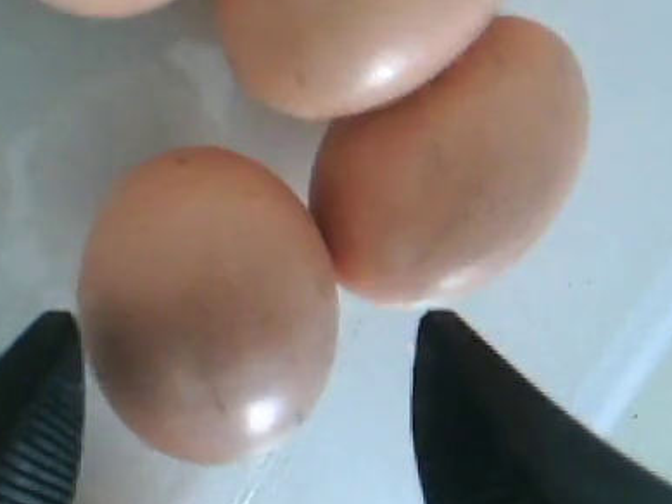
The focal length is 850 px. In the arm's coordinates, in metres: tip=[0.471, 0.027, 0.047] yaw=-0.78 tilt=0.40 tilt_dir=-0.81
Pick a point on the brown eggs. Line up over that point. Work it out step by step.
Brown eggs: pixel (211, 299)
Where the gripper would land: (246, 354)
Error right in the image: about -0.004 m
Error up in the image: about 0.007 m
Image right, in the arm's axes = (cos(yaw), sin(yaw)) = (cos(-0.78), sin(-0.78)) = (0.711, -0.703)
Image up, in the arm's axes = (-sin(yaw), cos(yaw)) = (0.703, 0.711)
Move = error right * image right + error up * image up = -0.004 * (0.711, -0.703) + 0.007 * (0.703, 0.711) = (0.002, 0.008) m
Goal = tip + move = (0.471, 0.027) + (0.002, 0.008) = (0.473, 0.035) m
Length of the move = sqrt(0.002^2 + 0.008^2) = 0.008 m
Lined up to begin with (within 0.02 m)? 0.008 < 0.02, so yes
